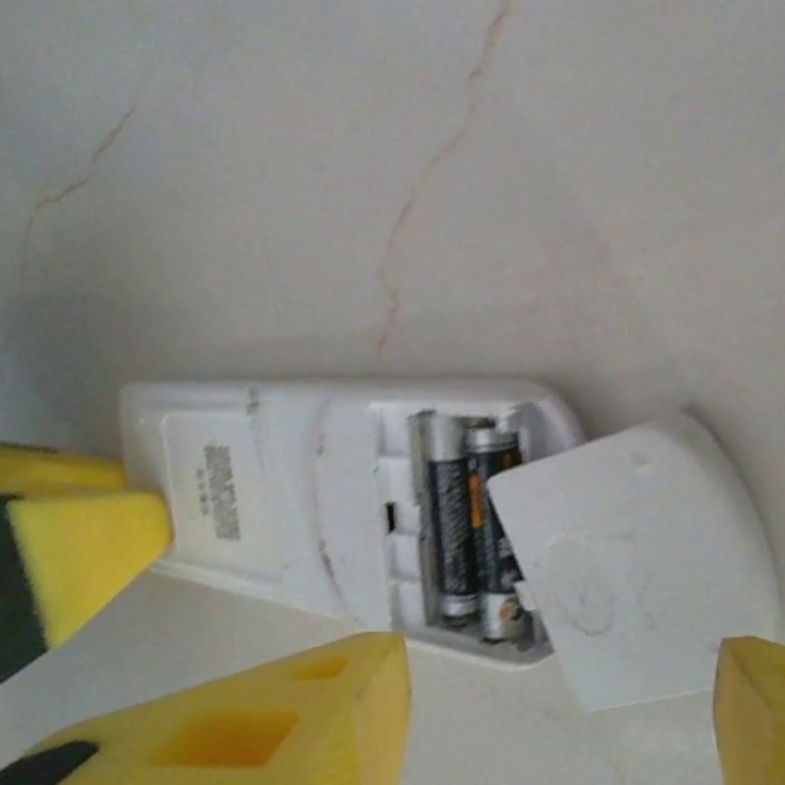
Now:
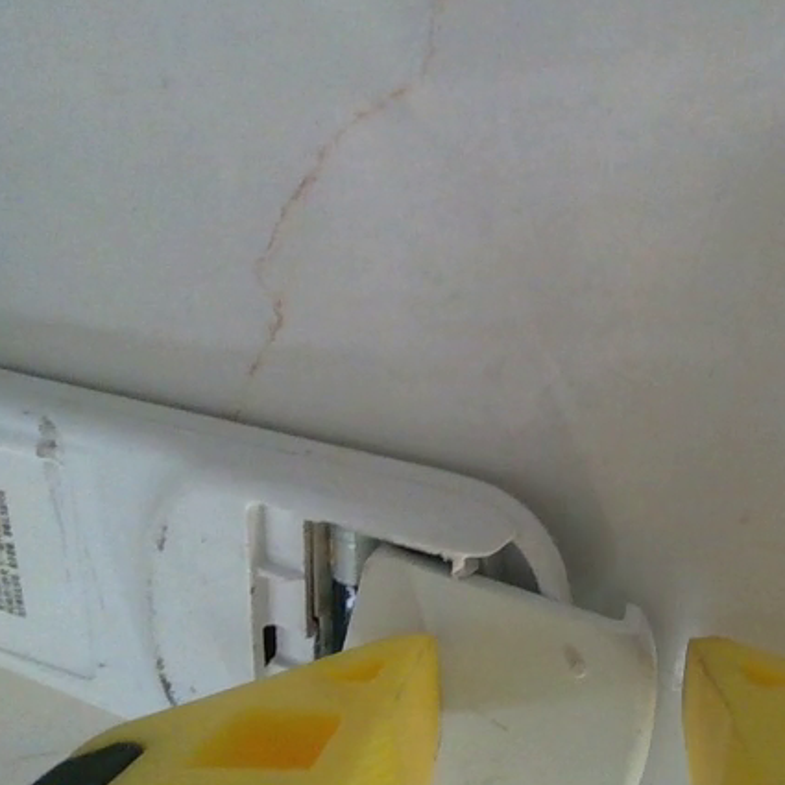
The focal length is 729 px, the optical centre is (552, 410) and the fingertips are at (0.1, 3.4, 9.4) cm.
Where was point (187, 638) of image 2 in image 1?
[338, 522]
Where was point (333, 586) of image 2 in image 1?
[429, 466]
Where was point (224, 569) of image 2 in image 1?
[359, 462]
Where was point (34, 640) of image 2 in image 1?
[246, 557]
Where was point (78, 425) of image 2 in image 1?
[270, 387]
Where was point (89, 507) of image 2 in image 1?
[280, 439]
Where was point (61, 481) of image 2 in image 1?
[261, 429]
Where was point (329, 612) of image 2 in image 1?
[428, 487]
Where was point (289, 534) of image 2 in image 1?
[398, 428]
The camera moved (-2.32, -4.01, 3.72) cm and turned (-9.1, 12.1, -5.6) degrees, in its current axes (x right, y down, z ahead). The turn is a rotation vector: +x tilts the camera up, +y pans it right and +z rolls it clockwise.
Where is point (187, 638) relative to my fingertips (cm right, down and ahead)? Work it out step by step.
In image 1: (338, 522)
Lens distortion: small
Corrected for the turn = (338, 522) rotated by (9.1, -12.1, 5.6) degrees = (155, 379)
Parallax in y = 379 − 638 = -259 px
Pixels from centre = 379 − 410 = -31 px
Depth = (focal length × move down − pixels from centre × move ahead) ÷ parallax = (729 × (-4.01) − (-31) × 3.72) ÷ (-259) = (-2923.29 − (-115.32)) ÷ (-259) = -2807.97 ÷ (-259) = 10.8 cm
Right of the camera = (x − centre x) × depth ÷ focal length = (187 − 552) × 10.8 ÷ 729 = -5.4 cm
Down from the camera = (y − centre y) × depth ÷ focal length = (638 − 410) × 10.8 ÷ 729 = 3.4 cm
From the fingertips = (right, down, depth) − fingertips = (-5.4, 3.4, 10.8) − (0.1, 3.4, 9.4) = (-5.5, 0.0, 1.4) cm
Between the fingers? no
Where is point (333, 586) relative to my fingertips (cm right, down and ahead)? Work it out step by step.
In image 1: (429, 466)
Lens distortion: small
Corrected for the turn = (429, 466) rotated by (9.1, -12.1, 5.6) degrees = (262, 329)
Parallax in y = 329 − 586 = -257 px
Pixels from centre = 329 − 410 = -81 px
Depth = (focal length × move down − pixels from centre × move ahead) ÷ parallax = (729 × (-4.01) − (-81) × 3.72) ÷ (-257) = (-2923.29 − (-301.32)) ÷ (-257) = -2621.97 ÷ (-257) = 10.2 cm
Right of the camera = (x − centre x) × depth ÷ focal length = (333 − 552) × 10.2 ÷ 729 = -3.1 cm
Down from the camera = (y − centre y) × depth ÷ focal length = (586 − 410) × 10.2 ÷ 729 = 2.5 cm
From the fingertips = (right, down, depth) − fingertips = (-3.1, 2.5, 10.2) − (0.1, 3.4, 9.4) = (-3.2, -0.9, 0.8) cm
Between the fingers? maybe
